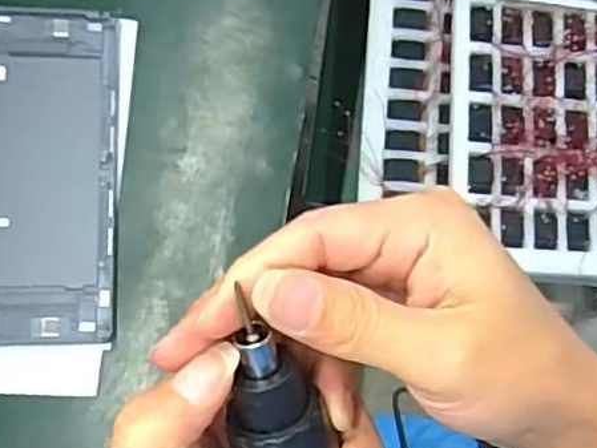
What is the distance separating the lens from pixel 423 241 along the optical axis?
0.207 metres

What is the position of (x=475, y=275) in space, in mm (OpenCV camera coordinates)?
(50, 15, 205)

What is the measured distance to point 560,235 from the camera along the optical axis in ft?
2.433

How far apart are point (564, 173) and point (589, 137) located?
51mm

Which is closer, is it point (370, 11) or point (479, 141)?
point (479, 141)

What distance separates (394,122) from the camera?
804mm

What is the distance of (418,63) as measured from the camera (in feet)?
2.714

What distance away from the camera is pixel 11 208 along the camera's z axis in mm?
575

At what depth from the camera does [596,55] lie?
79.6cm

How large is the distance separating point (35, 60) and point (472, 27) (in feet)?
1.445

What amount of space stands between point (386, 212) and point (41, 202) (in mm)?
422

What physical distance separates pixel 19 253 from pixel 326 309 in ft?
1.364

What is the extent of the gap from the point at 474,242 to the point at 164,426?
98 millimetres

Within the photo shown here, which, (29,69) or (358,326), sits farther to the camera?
(29,69)

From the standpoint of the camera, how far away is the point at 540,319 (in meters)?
0.215

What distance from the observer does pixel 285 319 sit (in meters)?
0.202

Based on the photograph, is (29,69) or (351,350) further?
(29,69)

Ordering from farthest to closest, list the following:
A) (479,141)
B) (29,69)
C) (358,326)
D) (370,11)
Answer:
(370,11), (479,141), (29,69), (358,326)

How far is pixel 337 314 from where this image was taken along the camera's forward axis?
0.204 metres

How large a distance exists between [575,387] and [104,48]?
49.5cm

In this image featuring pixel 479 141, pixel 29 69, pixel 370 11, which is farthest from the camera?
pixel 370 11

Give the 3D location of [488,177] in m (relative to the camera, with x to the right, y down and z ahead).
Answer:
(0.198, -0.047, 0.759)

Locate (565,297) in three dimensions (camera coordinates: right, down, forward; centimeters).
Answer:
(48.7, 13.3, 130.1)
